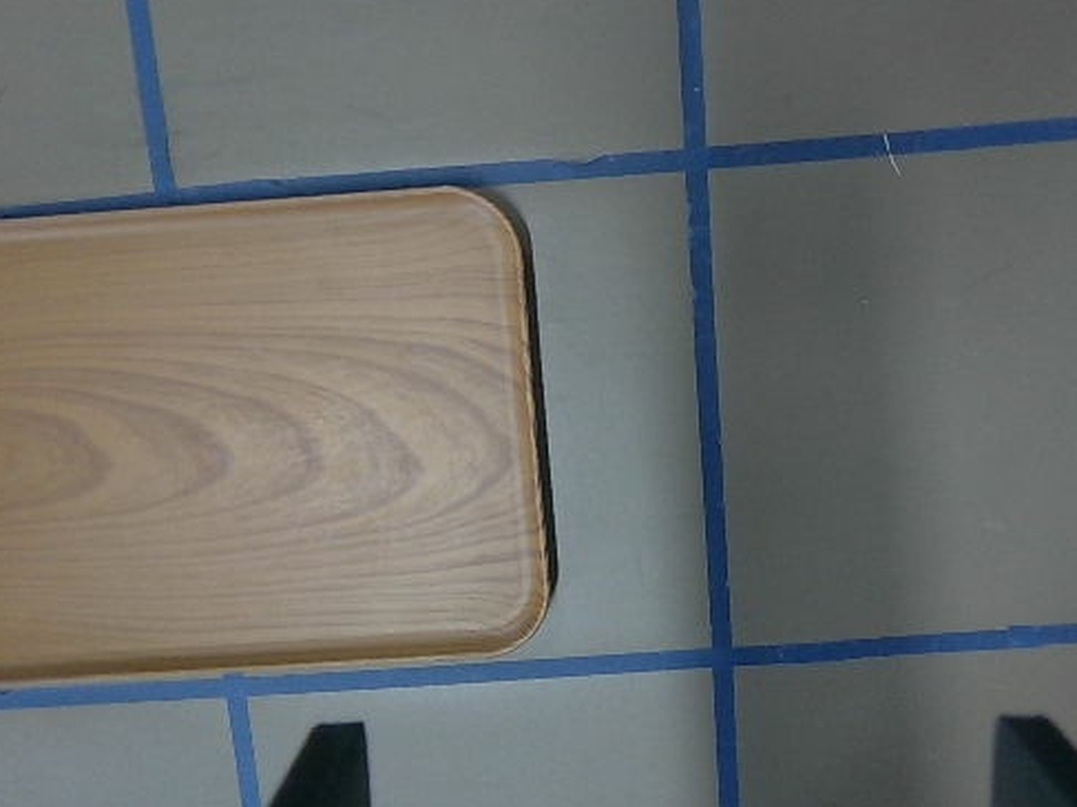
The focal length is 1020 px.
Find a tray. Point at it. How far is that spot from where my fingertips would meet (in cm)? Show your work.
Where the fingertips would meet: at (673, 744), depth ≈ 16.0 cm
Tray: at (217, 434), depth ≈ 48.7 cm
Forward = object depth − fingertip depth = 48.7 − 16.0 = 32.7 cm
Right of the fingertips ≈ -19.3 cm
Down from the fingertips ≈ -2.9 cm
Distance = √(forward² + right² + down²) = √(32.7² + (-19.3)² + (-2.9)²) = 38.1 cm
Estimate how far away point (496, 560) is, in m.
0.49
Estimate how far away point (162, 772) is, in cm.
51.9
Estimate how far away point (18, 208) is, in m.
0.47
